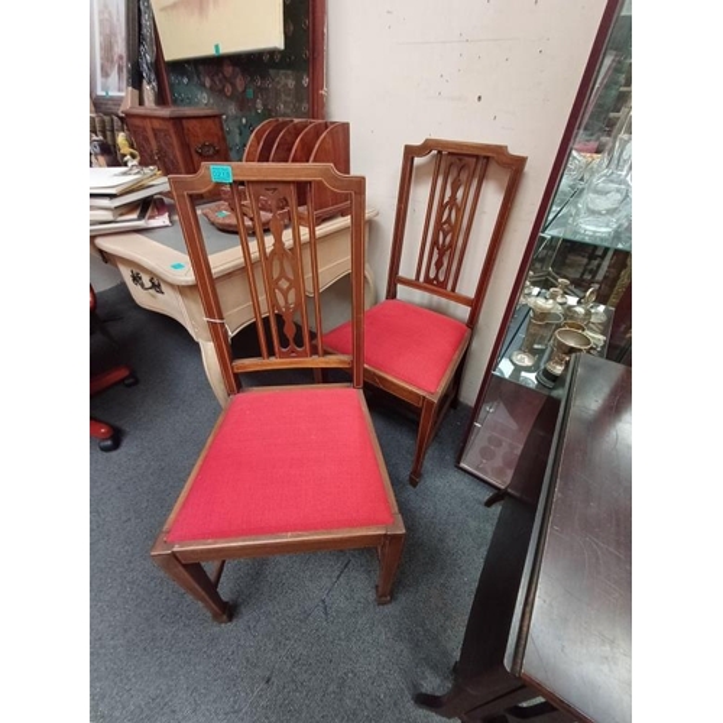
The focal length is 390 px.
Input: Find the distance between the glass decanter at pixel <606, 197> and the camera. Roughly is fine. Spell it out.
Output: eighty-five centimetres
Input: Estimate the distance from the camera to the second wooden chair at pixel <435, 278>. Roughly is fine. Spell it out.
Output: one hundred seventeen centimetres
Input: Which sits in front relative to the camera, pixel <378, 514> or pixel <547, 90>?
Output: pixel <378, 514>
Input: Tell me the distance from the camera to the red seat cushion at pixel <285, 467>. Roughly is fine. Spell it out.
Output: seventy-six centimetres
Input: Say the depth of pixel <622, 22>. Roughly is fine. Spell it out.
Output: sixty-one centimetres
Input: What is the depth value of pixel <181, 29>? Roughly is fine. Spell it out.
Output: one hundred fourteen centimetres
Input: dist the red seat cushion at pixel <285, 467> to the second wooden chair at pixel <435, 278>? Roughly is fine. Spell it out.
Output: seventy-two centimetres
